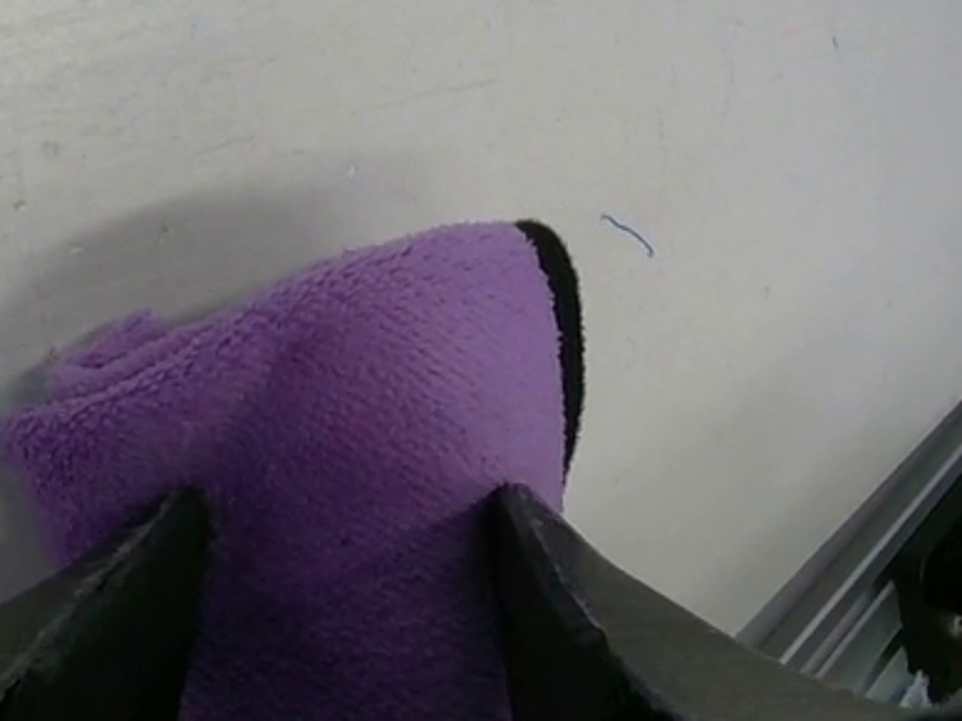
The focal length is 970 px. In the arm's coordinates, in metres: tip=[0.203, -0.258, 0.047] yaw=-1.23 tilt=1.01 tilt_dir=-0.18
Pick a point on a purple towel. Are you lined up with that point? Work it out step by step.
Purple towel: pixel (363, 459)
Going straight down, the gripper lands at: (349, 499)
Offset right in the picture ~ -0.004 m
Offset up in the picture ~ 0.008 m
Picture right, in the arm's axes = (cos(yaw), sin(yaw)) = (cos(-1.23), sin(-1.23)) = (0.334, -0.942)
Picture up, in the arm's axes = (-sin(yaw), cos(yaw)) = (0.942, 0.334)
Move = offset right * picture right + offset up * picture up = -0.004 * (0.334, -0.942) + 0.008 * (0.942, 0.334) = (0.006, 0.006) m
Target = tip + move = (0.203, -0.258) + (0.006, 0.006) = (0.209, -0.252) m
Distance to move = sqrt(0.006**2 + 0.006**2) = 0.008 m
Lined up (within 0.02 m)? 0.008 < 0.02, so yes
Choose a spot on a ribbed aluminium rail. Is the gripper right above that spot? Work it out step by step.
Ribbed aluminium rail: pixel (861, 561)
Going straight down, the gripper lands at: (349, 499)
Offset right in the picture ~ 0.266 m
Offset up in the picture ~ -0.059 m
Picture right, in the arm's axes = (cos(yaw), sin(yaw)) = (cos(-1.23), sin(-1.23)) = (0.334, -0.942)
Picture up, in the arm's axes = (-sin(yaw), cos(yaw)) = (0.942, 0.334)
Move = offset right * picture right + offset up * picture up = 0.266 * (0.334, -0.942) + (-0.059) * (0.942, 0.334) = (0.033, -0.270) m
Target = tip + move = (0.203, -0.258) + (0.033, -0.270) = (0.236, -0.528) m
Distance to move = sqrt(0.033**2 + (-0.270)**2) = 0.272 m
Lined up (within 0.02 m)? 0.272 >= 0.02, so no
